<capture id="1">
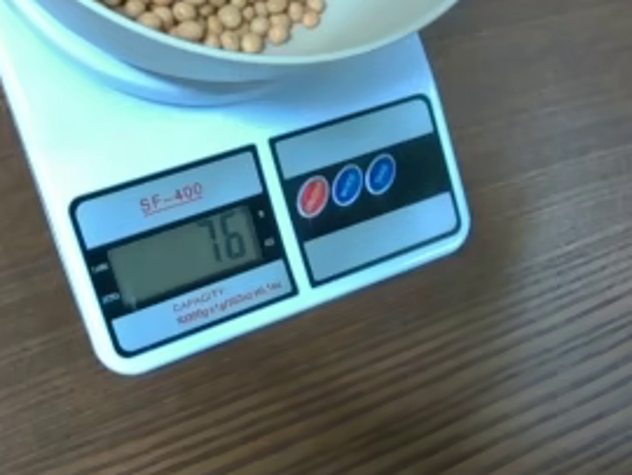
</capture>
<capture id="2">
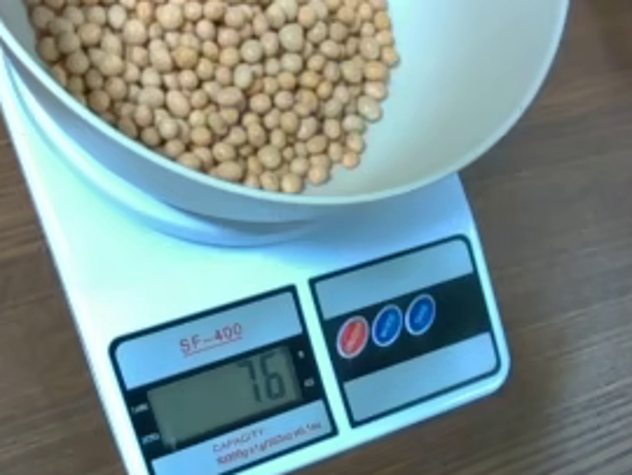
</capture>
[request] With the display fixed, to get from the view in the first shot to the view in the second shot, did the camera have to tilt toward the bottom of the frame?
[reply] no
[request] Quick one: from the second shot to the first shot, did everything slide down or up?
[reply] up
